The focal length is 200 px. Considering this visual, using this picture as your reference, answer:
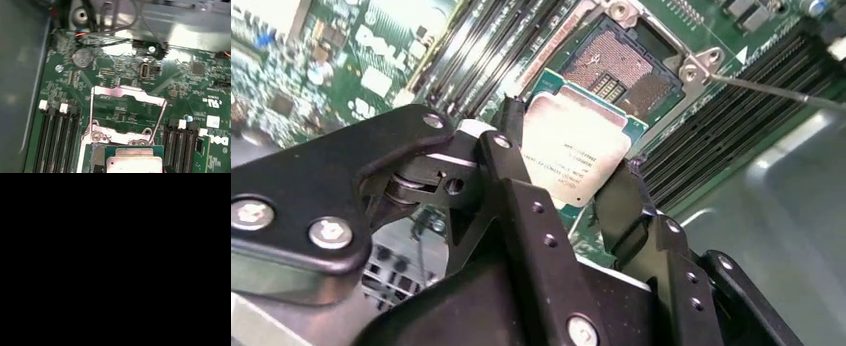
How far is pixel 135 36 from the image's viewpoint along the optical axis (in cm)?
23.2

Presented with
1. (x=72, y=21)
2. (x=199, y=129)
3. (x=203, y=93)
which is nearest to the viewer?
(x=199, y=129)

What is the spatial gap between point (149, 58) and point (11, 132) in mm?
150

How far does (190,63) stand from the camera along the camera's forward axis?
0.702ft

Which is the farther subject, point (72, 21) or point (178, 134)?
point (72, 21)

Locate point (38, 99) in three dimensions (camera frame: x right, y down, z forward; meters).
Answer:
(-0.081, 0.014, 0.214)

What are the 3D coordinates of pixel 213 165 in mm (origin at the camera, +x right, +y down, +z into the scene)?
(101, 82, 202)

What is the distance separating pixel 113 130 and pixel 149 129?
0.04 meters

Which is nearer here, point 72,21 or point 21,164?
point 21,164

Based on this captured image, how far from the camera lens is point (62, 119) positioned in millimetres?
208

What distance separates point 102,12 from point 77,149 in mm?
158

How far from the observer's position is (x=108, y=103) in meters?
0.21

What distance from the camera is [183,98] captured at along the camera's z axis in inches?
8.27

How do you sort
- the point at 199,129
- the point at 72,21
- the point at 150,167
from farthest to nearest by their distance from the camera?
the point at 72,21 → the point at 199,129 → the point at 150,167

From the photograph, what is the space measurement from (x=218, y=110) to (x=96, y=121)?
0.13 m

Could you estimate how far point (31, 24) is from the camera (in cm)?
18.5

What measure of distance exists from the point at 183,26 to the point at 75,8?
0.13m

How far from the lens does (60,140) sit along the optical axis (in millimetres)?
206

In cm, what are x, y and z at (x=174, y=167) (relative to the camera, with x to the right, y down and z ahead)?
(5.9, 8.2, 19.9)

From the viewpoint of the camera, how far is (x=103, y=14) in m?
0.24

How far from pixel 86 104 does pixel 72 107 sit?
0.063 ft

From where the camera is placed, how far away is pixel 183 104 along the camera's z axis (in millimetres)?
209

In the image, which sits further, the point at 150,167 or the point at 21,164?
the point at 21,164
